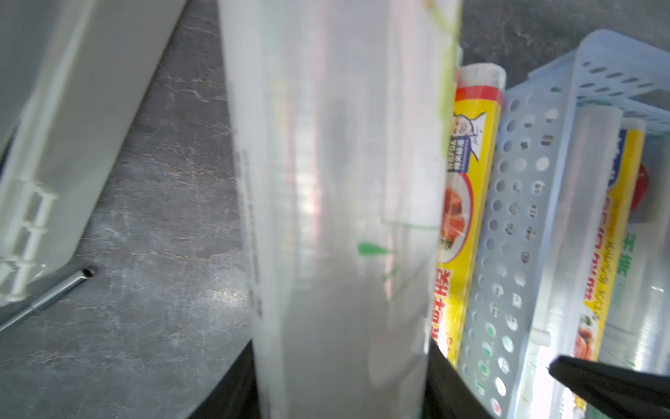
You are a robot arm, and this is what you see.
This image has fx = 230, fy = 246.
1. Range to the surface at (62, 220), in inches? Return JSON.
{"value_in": 5.1}
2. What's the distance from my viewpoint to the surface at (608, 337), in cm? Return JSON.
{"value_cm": 22.4}
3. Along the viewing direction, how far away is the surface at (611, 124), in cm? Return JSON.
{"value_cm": 18.8}
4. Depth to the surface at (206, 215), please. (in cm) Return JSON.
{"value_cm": 18.0}
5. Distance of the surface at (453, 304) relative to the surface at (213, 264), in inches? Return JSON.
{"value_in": 7.6}
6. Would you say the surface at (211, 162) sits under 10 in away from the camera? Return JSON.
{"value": true}
